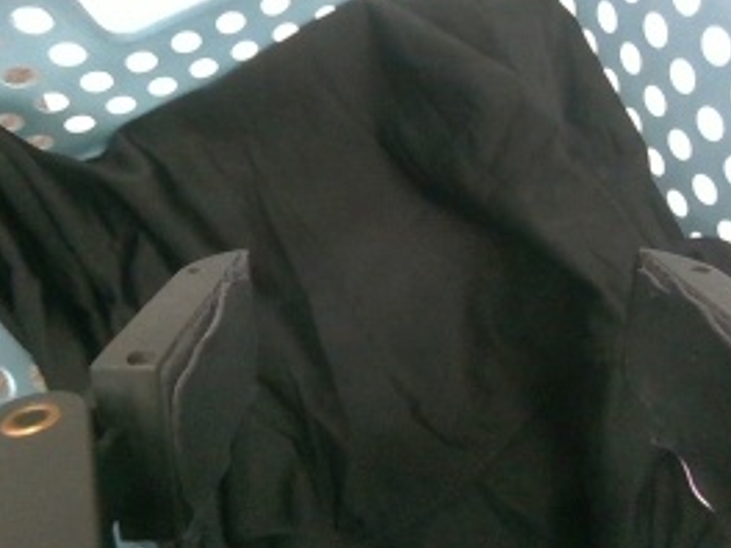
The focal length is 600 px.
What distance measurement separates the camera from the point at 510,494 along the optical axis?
7.18 inches

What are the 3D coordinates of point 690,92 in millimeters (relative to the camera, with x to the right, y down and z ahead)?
(89, -49, 159)

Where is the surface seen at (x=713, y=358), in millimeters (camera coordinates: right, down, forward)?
(45, 11, 76)

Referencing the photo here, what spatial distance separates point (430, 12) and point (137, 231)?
121 mm

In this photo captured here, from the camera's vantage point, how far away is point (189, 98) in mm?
202

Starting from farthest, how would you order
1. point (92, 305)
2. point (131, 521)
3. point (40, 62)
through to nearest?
1. point (92, 305)
2. point (40, 62)
3. point (131, 521)

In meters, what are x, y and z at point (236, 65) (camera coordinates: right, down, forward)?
(-0.043, -0.070, 0.200)

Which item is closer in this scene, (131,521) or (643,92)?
(131,521)

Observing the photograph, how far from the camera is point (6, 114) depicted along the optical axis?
0.570 ft

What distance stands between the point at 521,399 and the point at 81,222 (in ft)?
0.484

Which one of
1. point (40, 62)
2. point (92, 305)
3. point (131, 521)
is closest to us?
point (131, 521)

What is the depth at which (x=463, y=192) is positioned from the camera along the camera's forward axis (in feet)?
0.633

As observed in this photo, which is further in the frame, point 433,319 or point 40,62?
point 433,319

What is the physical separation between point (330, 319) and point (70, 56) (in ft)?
0.352

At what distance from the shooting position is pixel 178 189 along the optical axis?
0.654 feet

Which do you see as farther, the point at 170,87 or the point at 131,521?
the point at 170,87

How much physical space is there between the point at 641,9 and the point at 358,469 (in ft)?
0.518

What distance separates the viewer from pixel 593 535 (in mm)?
175

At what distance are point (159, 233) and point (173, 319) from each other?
0.124 meters

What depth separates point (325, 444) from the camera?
0.616 ft

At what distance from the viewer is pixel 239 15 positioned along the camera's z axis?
179 mm

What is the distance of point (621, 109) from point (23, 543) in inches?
7.65

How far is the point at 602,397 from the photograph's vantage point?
177mm
